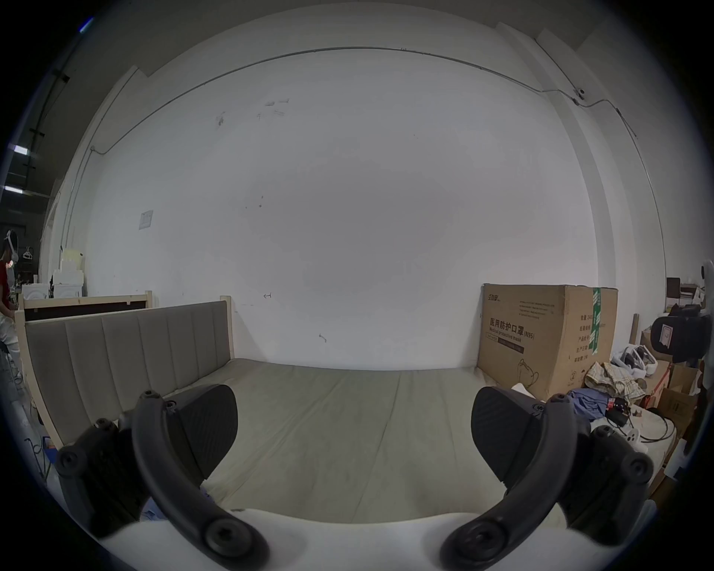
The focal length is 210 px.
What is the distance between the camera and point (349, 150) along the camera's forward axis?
44.38 inches

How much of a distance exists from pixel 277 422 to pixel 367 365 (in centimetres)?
63.8

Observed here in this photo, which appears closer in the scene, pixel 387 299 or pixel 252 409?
pixel 252 409

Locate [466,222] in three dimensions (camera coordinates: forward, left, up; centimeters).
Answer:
(109.7, -64.4, 37.5)

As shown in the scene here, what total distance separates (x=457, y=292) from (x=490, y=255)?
314 mm

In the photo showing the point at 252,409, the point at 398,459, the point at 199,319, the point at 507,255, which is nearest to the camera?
the point at 398,459

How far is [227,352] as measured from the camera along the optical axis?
1063 millimetres

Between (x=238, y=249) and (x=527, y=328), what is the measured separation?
157.2 centimetres

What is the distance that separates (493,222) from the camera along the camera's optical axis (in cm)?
108.6

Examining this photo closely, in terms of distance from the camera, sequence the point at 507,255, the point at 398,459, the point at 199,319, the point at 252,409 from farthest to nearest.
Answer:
the point at 507,255 > the point at 199,319 > the point at 252,409 > the point at 398,459

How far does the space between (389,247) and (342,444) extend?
941 mm

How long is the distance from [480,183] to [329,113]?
1.115m

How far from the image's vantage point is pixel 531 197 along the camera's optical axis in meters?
1.057

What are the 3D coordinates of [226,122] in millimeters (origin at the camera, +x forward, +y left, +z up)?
(1148, 1062, 1336)

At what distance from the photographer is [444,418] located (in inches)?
24.23

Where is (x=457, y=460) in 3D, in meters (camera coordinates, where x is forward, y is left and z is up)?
(0.398, -0.271, -0.468)

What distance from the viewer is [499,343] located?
35.27 inches

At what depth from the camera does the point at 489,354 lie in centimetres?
98.1

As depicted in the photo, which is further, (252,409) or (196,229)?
(196,229)

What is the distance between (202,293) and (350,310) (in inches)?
38.97

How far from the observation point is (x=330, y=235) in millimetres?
1138

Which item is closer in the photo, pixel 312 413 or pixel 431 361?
pixel 312 413

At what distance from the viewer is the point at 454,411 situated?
0.651 meters
